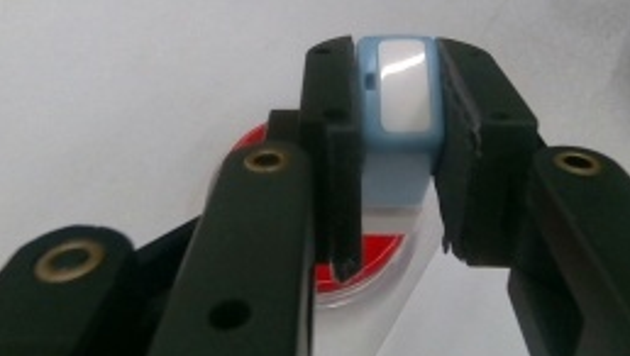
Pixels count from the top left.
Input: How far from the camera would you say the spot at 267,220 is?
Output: ~6.7 centimeters.
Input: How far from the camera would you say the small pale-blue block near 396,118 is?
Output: ~9.7 centimeters.
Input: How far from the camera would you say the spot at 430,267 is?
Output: ~20.4 centimeters.
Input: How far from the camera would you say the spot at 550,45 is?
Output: ~26.4 centimeters.
